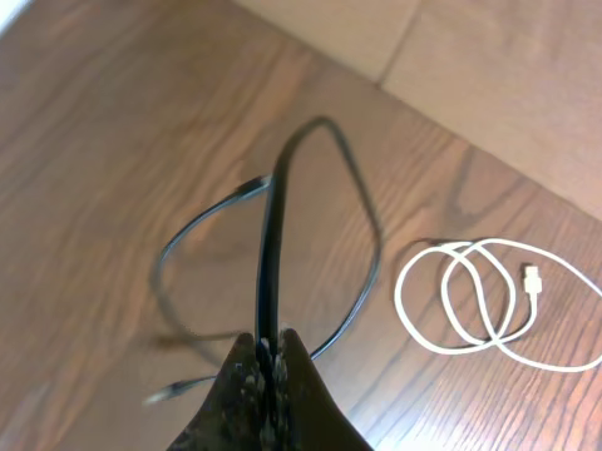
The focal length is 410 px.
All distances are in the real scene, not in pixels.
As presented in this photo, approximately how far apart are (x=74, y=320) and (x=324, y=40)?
40.0 cm

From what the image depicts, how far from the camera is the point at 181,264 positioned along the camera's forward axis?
414 mm

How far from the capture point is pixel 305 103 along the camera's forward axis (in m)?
0.459

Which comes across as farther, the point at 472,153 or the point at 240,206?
the point at 472,153

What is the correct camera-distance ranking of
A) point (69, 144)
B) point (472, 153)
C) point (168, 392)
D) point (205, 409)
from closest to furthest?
point (205, 409)
point (168, 392)
point (69, 144)
point (472, 153)

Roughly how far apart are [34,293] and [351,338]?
1.085 feet

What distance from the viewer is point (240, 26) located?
470 millimetres

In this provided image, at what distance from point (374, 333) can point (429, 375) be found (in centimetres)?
6.6

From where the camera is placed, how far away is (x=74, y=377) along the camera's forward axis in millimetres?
384

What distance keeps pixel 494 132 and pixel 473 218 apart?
9.0 cm

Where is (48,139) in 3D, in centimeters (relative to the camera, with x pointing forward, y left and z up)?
(42.6, 28.3, 9.6)

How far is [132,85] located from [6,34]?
170 mm

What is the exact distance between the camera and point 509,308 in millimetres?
435

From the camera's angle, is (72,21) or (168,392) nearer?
(168,392)

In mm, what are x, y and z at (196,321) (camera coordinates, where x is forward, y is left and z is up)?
(406, 107, -98)

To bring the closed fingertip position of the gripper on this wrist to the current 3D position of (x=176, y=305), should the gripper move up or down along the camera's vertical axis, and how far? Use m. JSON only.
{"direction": "down", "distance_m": 0.047}

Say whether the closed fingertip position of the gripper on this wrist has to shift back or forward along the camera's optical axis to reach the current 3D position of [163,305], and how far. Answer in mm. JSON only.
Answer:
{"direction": "forward", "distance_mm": 311}

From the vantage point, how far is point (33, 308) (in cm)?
39.2

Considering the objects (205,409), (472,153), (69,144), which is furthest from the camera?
(472,153)

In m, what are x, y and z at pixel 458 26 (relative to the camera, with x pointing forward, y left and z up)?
(0.343, -0.126, 0.162)

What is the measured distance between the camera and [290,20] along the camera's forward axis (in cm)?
45.4

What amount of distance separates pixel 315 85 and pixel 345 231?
16.9 centimetres

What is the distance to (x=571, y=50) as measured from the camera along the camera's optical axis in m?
0.309

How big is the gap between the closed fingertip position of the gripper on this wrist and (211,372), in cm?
33.4

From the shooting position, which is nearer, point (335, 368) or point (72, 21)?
point (335, 368)

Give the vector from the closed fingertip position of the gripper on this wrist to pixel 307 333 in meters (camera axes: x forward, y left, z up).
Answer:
(0.320, -0.016, -0.075)

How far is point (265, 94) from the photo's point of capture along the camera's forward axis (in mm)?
457
